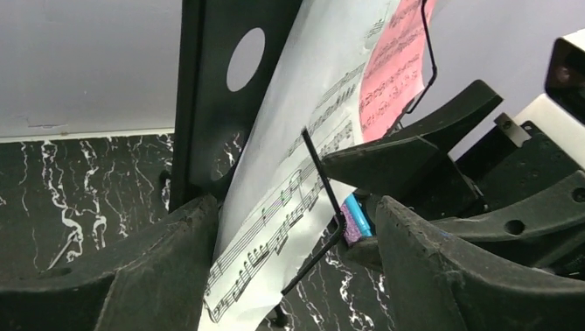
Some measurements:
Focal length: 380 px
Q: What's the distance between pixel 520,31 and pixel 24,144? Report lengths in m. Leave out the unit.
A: 0.983
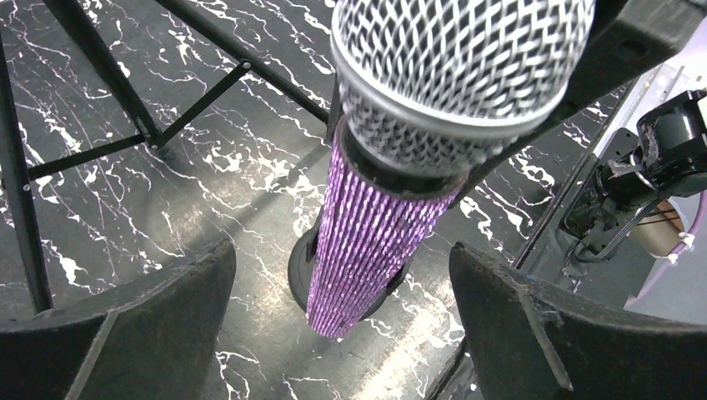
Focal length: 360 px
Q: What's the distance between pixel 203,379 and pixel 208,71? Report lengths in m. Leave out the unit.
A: 0.435
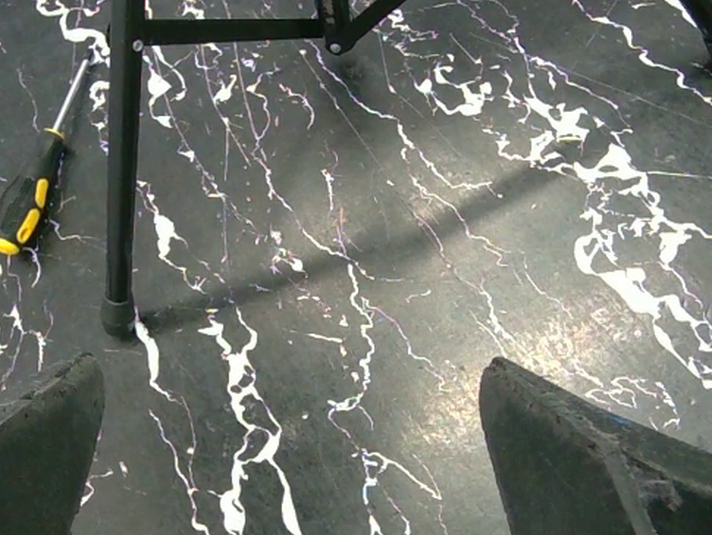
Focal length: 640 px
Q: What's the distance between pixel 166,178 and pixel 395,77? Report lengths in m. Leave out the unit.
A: 0.151
